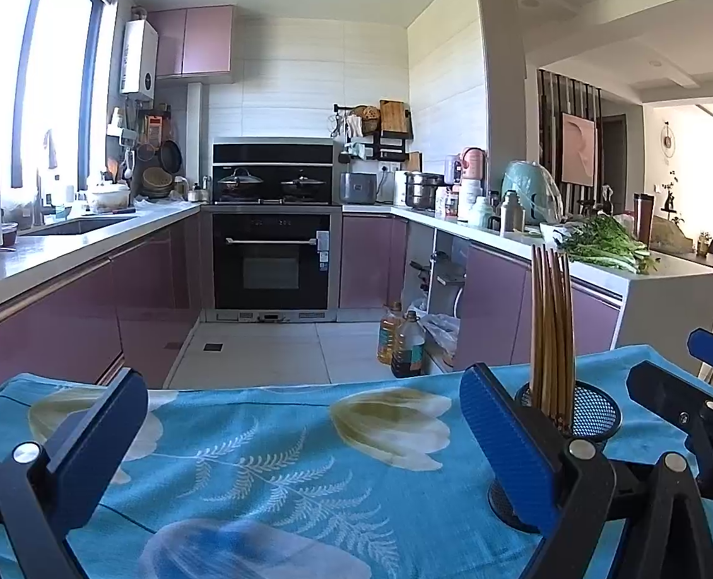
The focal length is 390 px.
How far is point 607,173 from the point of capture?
356.1 cm

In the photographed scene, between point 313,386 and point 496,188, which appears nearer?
point 313,386

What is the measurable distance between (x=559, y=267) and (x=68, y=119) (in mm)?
2363

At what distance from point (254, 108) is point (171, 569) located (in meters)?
2.975

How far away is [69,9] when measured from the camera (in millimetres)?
1252

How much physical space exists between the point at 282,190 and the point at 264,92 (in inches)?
33.70

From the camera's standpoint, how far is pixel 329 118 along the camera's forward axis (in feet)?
9.113

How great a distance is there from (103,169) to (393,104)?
7.125ft

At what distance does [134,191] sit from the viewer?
7.489 ft

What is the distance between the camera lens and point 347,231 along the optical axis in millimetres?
2466

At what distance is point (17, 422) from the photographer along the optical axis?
0.264 m

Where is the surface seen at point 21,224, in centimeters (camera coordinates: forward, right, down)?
(99.7, -119.6, -21.4)

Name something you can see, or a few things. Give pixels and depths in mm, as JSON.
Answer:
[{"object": "cup", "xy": [585, 412], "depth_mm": 255}]

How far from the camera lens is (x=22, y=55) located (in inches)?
38.06

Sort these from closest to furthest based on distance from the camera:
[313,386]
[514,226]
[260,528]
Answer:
[260,528] → [313,386] → [514,226]

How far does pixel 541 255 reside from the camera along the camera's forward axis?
11.91 inches

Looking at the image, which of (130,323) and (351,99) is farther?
(351,99)

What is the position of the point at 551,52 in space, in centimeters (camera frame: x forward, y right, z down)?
(271.7, 186.5, -205.7)
